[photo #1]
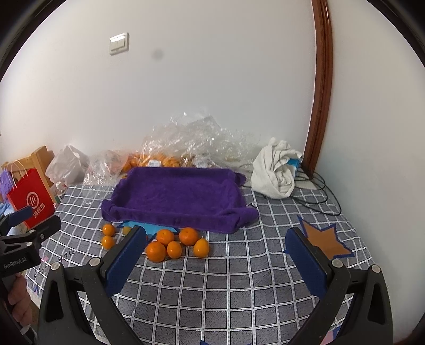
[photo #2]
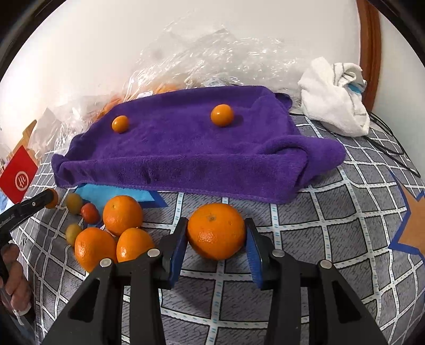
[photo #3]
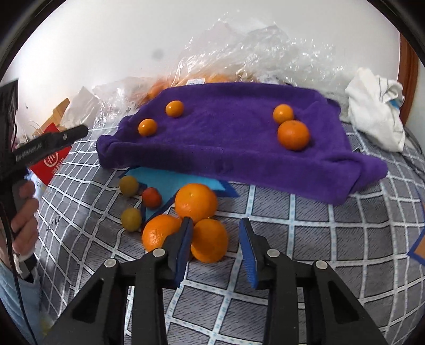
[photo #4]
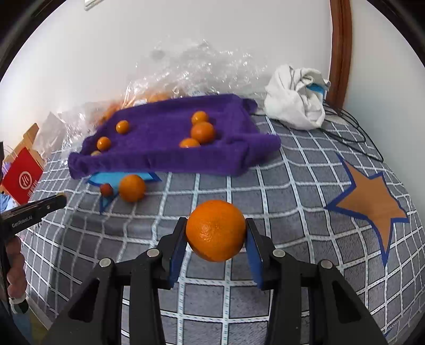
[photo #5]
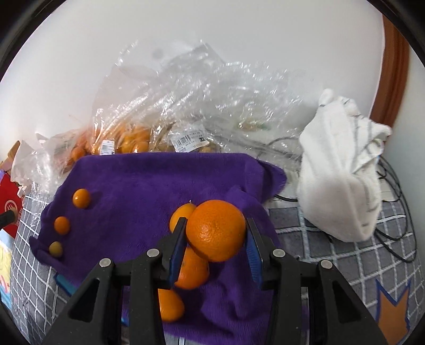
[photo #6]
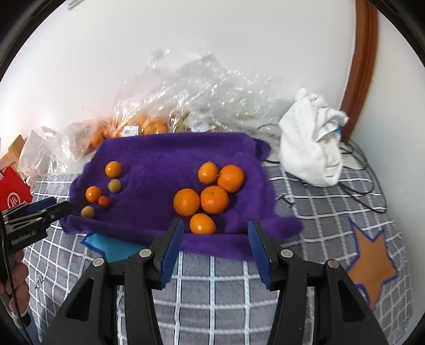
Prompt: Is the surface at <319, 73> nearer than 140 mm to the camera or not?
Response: no

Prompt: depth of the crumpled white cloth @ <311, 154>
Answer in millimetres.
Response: roughly 230 mm

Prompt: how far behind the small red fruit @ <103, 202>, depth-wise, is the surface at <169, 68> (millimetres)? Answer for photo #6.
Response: roughly 86 mm

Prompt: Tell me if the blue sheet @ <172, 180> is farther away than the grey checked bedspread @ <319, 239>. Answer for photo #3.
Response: yes

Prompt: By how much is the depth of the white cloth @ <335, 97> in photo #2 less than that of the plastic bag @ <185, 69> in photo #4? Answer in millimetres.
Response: 227 mm

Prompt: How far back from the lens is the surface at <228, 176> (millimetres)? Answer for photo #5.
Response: roughly 209 mm

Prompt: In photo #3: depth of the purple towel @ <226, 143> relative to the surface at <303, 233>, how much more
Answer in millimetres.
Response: roughly 86 mm

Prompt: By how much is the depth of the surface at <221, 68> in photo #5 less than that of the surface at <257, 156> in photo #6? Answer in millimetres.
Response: 81 mm

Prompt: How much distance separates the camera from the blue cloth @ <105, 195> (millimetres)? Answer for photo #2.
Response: roughly 167 mm

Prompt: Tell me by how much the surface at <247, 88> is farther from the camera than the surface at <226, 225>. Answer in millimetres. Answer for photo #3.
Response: roughly 129 mm

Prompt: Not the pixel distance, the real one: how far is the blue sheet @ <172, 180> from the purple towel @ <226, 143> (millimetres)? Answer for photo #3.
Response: roughly 84 mm

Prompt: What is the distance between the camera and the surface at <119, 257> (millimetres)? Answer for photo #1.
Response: roughly 71 mm

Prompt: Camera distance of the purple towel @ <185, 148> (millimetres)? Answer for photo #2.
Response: roughly 199 mm

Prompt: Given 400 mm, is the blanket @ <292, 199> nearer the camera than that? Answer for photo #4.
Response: yes

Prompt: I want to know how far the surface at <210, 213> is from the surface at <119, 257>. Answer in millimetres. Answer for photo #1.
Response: roughly 339 mm

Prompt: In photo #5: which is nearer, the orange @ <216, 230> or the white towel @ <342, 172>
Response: the orange

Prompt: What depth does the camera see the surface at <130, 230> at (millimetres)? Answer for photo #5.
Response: roughly 183 mm

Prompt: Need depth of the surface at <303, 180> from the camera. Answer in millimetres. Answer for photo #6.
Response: roughly 252 mm

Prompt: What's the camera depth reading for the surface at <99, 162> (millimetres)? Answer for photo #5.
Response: roughly 239 mm

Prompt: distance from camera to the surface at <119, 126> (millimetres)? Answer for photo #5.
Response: roughly 287 mm

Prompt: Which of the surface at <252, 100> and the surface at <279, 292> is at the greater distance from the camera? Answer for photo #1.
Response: the surface at <252, 100>

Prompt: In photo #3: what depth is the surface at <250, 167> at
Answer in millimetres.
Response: roughly 157 mm

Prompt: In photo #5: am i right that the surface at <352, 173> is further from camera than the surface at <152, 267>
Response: yes

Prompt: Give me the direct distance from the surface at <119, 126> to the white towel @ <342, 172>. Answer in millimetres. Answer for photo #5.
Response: roughly 382 mm

